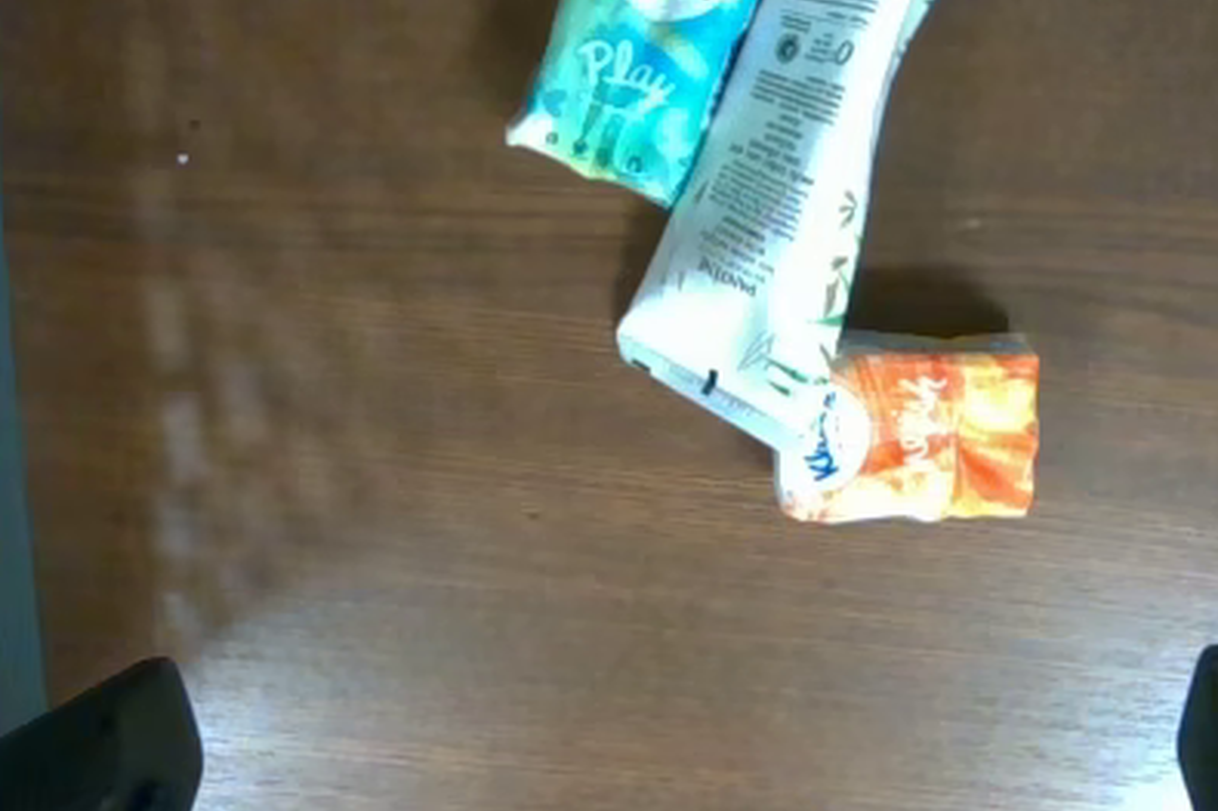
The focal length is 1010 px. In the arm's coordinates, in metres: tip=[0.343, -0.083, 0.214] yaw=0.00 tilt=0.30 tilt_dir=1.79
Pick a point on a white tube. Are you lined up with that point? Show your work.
White tube: at (732, 325)
Going straight down, the gripper lands at: (740, 370)
Error right in the image ≈ -0.002 m
Error up in the image ≈ 0.013 m
Image right, in the arm's axes = (cos(yaw), sin(yaw)) = (cos(0.00), sin(0.00)) = (1.000, 0.000)
Image up, in the arm's axes = (-sin(yaw), cos(yaw)) = (0.000, 1.000)
Move = error right × image right + error up × image up = -0.002 × (1.000, 0.000) + 0.013 × (0.000, 1.000) = (-0.002, 0.013) m
New position = tip + move = (0.343, -0.083) + (-0.002, 0.013) = (0.341, -0.070) m
Distance to move = √((-0.002)² + 0.013²) = 0.013 m
Lined up (within 0.02 m)? 0.013 < 0.02, so yes
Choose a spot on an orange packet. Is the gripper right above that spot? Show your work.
Orange packet: at (923, 448)
Going straight down, the gripper lands at: (740, 370)
Error right in the image ≈ 0.053 m
Error up in the image ≈ -0.024 m
Image right, in the arm's axes = (cos(yaw), sin(yaw)) = (cos(0.00), sin(0.00)) = (1.000, 0.000)
Image up, in the arm's axes = (-sin(yaw), cos(yaw)) = (0.000, 1.000)
Move = error right × image right + error up × image up = 0.053 × (1.000, 0.000) + (-0.024) × (0.000, 1.000) = (0.053, -0.024) m
New position = tip + move = (0.343, -0.083) + (0.053, -0.024) = (0.396, -0.107) m
Distance to move = √(0.053² + (-0.024)²) = 0.058 m
Lined up (within 0.02 m)? 0.058 ≥ 0.02, so no
